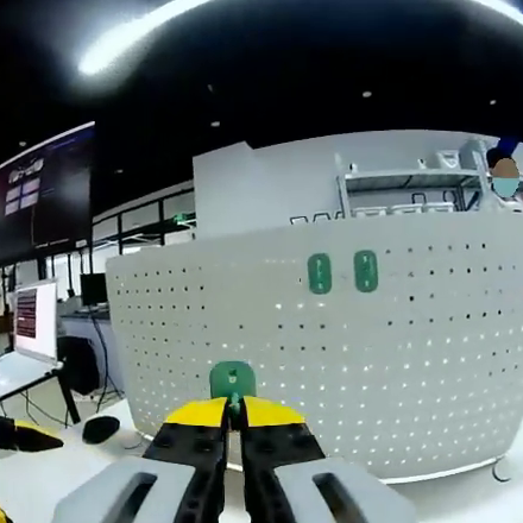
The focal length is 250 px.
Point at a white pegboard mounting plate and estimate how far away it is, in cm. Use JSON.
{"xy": [334, 333], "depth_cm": 26.0}
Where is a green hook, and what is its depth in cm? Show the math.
Location: (232, 379)
Edge pixels: (210, 388), (256, 388)
Span in pixels = 256 - 210 = 46 px
Real span ~ 2.5 cm
Depth = focal length * real span / span in pixels = 250 * 2.5 / 46 = 13.6 cm
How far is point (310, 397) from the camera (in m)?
0.276
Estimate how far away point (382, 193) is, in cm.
222.0
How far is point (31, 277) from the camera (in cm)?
342.2
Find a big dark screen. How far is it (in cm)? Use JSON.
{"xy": [31, 196], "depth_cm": 51.2}
